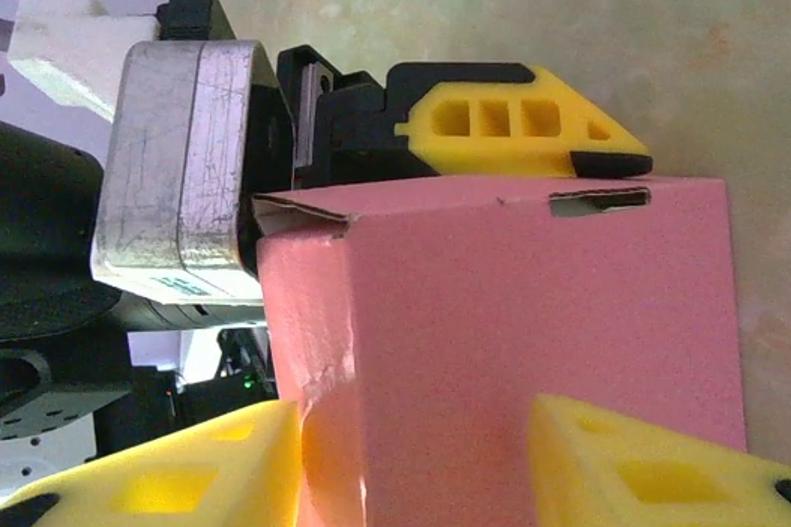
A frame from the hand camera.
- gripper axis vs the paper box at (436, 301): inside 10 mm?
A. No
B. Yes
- A. No
